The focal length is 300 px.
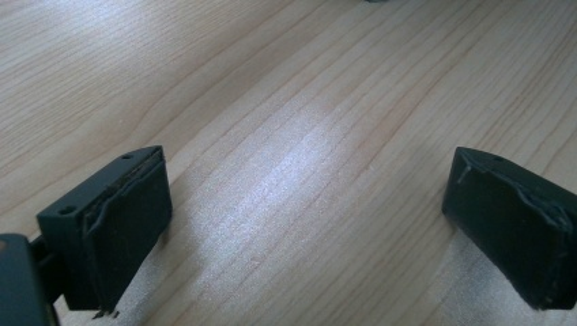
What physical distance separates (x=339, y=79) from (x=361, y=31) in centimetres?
2.9

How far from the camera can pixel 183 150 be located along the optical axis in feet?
0.352

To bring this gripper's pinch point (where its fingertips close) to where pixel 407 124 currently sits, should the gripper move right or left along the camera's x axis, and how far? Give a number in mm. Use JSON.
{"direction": "right", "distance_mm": 36}

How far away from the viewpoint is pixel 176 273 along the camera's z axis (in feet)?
0.300

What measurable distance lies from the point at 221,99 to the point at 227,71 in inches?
0.56

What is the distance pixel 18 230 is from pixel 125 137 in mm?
44

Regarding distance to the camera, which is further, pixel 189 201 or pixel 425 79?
pixel 425 79

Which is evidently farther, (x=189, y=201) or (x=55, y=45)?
(x=55, y=45)

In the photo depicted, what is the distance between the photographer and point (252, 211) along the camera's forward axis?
9.9 cm

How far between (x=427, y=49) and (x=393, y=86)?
1.07 inches

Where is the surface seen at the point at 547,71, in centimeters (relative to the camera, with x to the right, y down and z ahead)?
(11.2, -4.0, 12.6)

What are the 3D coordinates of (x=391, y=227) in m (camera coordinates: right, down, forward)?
(0.034, 0.022, 0.099)

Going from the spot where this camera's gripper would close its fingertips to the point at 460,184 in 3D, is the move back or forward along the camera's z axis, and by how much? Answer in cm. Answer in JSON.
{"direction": "back", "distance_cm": 2.9}

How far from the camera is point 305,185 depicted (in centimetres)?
10.3

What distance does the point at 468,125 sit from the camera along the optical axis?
11.5 cm

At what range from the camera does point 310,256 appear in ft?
0.310

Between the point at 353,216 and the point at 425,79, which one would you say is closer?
the point at 353,216

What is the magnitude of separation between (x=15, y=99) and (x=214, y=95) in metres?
0.077

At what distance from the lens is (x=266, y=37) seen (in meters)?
0.129

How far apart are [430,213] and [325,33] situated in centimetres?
8.7

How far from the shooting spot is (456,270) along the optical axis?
9.4 centimetres

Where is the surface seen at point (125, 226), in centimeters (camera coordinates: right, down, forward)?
(-3.7, 1.5, 6.8)

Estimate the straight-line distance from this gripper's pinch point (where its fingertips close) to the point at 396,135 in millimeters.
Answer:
34

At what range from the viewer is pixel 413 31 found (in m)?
0.133

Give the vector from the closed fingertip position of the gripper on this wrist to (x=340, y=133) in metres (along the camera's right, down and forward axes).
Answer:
(0.010, -0.013, 0.000)
